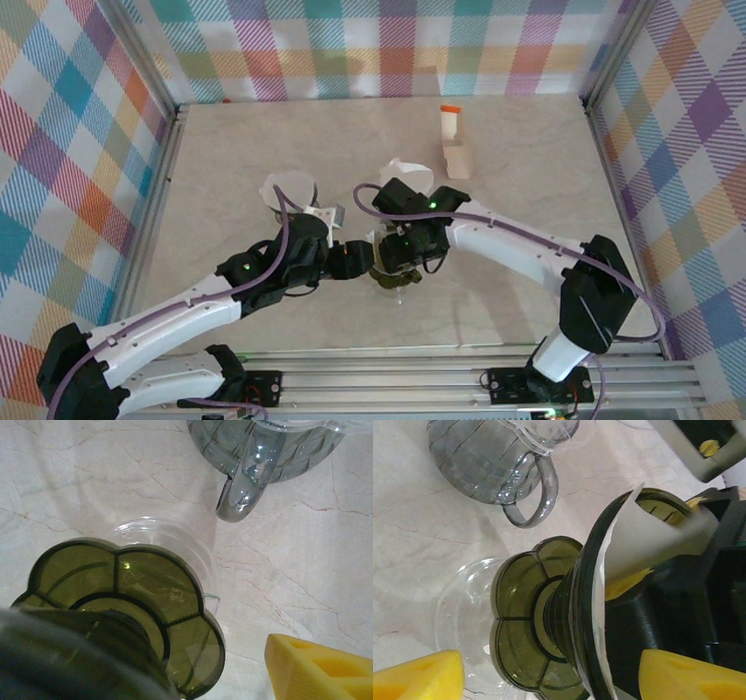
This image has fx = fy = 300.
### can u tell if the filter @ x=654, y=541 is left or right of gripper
right

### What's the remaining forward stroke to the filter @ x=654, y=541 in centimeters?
3.8

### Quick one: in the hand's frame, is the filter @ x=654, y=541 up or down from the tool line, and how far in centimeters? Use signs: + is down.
-2.5

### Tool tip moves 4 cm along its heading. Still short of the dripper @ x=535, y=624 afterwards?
Yes.

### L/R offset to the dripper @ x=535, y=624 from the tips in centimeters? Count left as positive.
+0.8

